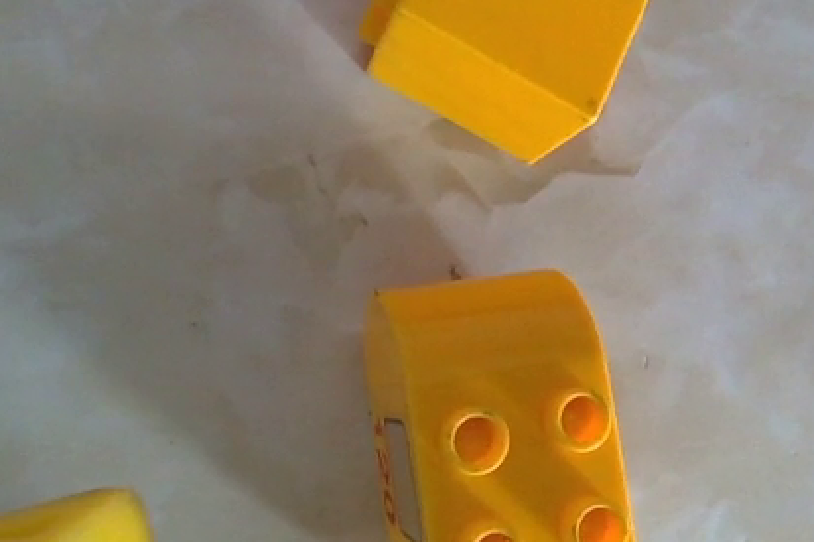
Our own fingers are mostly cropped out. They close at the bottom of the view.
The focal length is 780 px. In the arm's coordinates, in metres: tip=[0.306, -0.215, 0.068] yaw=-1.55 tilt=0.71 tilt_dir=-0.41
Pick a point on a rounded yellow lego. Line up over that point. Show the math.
Rounded yellow lego: at (505, 481)
Spot straight below the gripper: (458, 515)
Gap right in the picture ≈ 0.006 m
Gap up in the picture ≈ 0.004 m
Picture right, in the arm's axes = (cos(yaw), sin(yaw)) = (cos(-1.55), sin(-1.55)) = (0.021, -1.000)
Picture up, in the arm's axes = (-sin(yaw), cos(yaw)) = (1.000, 0.021)
Move = gap right · picture right + gap up · picture up = 0.006 · (0.021, -1.000) + 0.004 · (1.000, 0.021) = (0.004, -0.006) m
Goal = tip + move = (0.306, -0.215) + (0.004, -0.006) = (0.310, -0.221) m
Length of the move = √(0.004² + (-0.006)²) = 0.007 m
Lined up before the move (within 0.02 m)? 0.007 < 0.02, so yes
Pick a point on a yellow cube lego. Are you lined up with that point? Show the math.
Yellow cube lego: at (509, 12)
Spot straight below the gripper: (458, 515)
Gap right in the picture ≈ 0.009 m
Gap up in the picture ≈ 0.079 m
Picture right, in the arm's axes = (cos(yaw), sin(yaw)) = (cos(-1.55), sin(-1.55)) = (0.021, -1.000)
Picture up, in the arm's axes = (-sin(yaw), cos(yaw)) = (1.000, 0.021)
Move = gap right · picture right + gap up · picture up = 0.009 · (0.021, -1.000) + 0.079 · (1.000, 0.021) = (0.079, -0.007) m
Goal = tip + move = (0.306, -0.215) + (0.079, -0.007) = (0.385, -0.222) m
Length of the move = √(0.079² + (-0.007)²) = 0.079 m
Lined up (within 0.02 m)? 0.079 ≥ 0.02, so no
